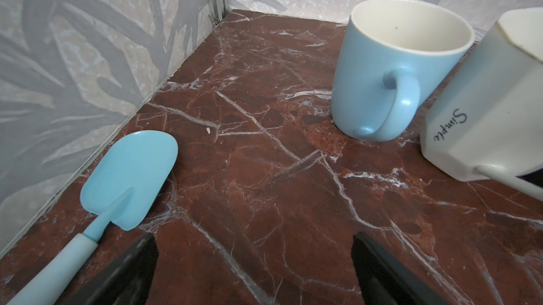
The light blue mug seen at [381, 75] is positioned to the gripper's right.
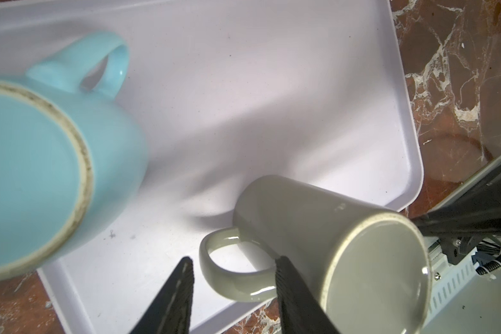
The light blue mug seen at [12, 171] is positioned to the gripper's left.
